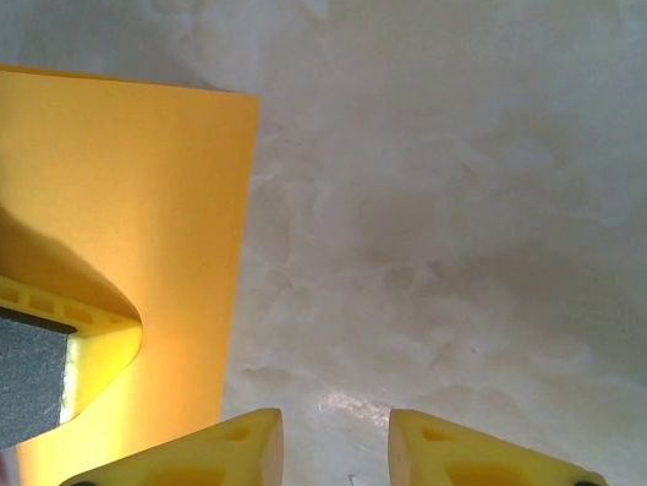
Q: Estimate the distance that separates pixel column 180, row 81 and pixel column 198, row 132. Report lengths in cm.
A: 3.2
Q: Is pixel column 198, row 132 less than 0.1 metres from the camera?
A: No
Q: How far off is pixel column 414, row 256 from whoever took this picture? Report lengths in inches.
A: 5.1
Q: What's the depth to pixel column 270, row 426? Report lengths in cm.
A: 8.1
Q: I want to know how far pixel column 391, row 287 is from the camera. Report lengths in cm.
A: 13.4
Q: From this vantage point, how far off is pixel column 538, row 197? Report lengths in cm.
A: 11.1
